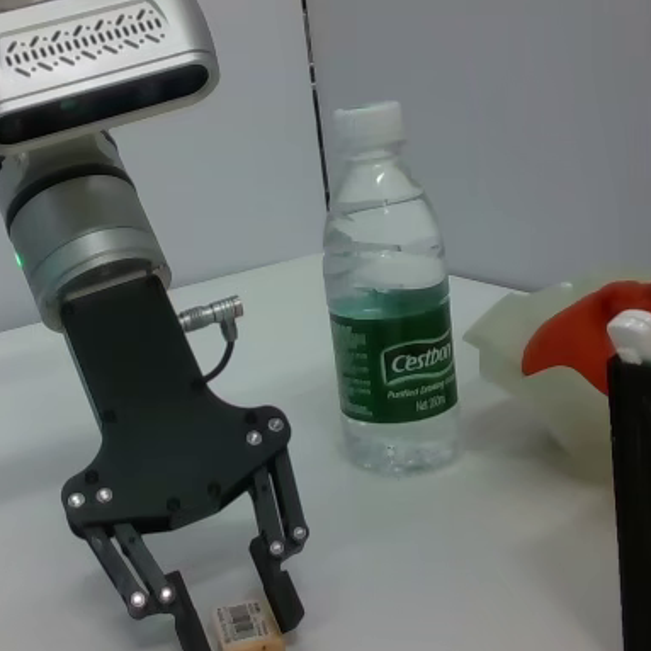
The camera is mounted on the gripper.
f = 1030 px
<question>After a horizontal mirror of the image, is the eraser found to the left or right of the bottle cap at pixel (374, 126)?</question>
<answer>Right</answer>
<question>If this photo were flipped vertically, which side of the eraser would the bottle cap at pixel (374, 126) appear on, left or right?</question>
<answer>Right</answer>
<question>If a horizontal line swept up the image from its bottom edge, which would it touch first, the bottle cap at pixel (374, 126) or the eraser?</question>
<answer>The eraser</answer>
